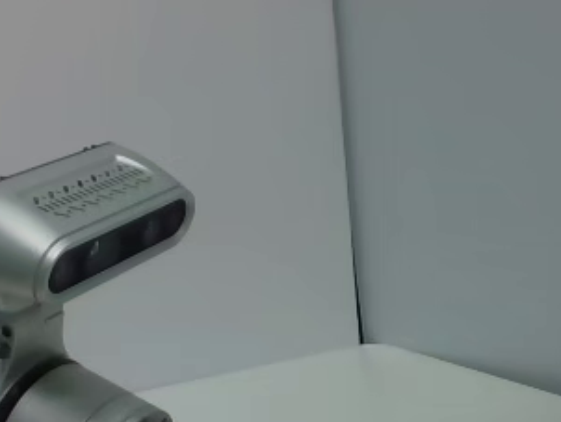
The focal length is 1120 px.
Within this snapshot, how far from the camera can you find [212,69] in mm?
899

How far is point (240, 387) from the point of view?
0.87 m

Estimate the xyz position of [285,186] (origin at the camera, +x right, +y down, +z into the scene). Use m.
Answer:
(0.004, -0.020, 0.936)

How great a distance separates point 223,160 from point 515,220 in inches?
9.67

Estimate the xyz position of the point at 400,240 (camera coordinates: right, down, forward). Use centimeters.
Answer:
(9.8, 2.4, 91.8)

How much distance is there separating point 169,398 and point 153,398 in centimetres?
1.4

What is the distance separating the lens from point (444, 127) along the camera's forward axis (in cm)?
84.5

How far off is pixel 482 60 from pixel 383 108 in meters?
0.13

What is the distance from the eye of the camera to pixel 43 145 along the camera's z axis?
84.1 cm

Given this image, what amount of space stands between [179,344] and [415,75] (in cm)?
28.2

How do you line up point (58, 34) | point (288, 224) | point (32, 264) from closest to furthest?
point (32, 264), point (58, 34), point (288, 224)

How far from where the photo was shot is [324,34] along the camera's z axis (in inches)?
37.11

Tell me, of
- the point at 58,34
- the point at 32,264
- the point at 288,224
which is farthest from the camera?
the point at 288,224

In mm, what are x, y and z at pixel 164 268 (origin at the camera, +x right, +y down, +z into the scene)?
(-92, 46, 891)

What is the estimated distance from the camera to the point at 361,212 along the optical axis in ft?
3.15

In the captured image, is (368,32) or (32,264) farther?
(368,32)

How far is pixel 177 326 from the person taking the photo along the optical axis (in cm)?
90.0

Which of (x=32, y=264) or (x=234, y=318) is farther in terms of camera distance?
(x=234, y=318)

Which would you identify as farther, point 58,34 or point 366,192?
point 366,192

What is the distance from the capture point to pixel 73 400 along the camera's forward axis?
1.314 ft

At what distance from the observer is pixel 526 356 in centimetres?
80.3

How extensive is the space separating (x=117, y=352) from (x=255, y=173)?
0.18 meters

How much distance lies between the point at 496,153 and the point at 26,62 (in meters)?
0.34
